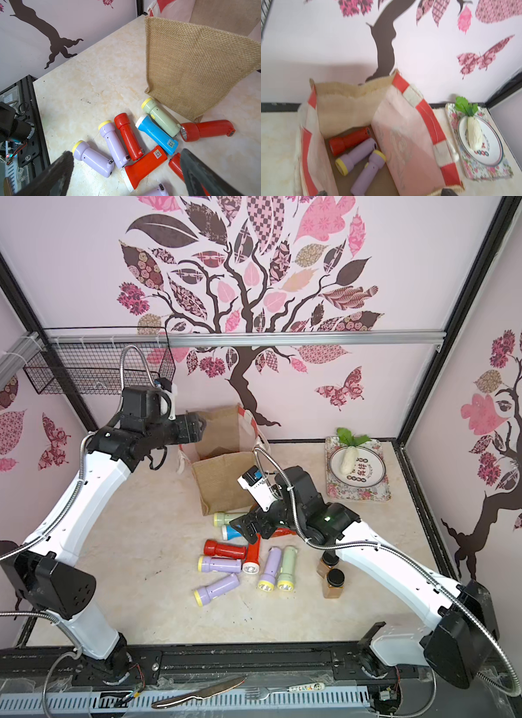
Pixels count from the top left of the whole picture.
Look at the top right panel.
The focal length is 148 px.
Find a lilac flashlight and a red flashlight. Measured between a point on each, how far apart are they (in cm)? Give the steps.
Lilac flashlight: pixel (356, 155), depth ≈ 39.9 cm
Red flashlight: pixel (350, 141), depth ≈ 41.5 cm
Gap across the image ≈ 3.9 cm
Depth gap = 41.5 - 39.9 = 1.6 cm
Straight-line distance = √(gap across the image² + depth gap²) = √(3.9² + 1.6²) = 4.2 cm
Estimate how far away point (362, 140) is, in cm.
43.4
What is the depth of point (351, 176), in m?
0.398
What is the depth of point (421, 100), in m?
0.307
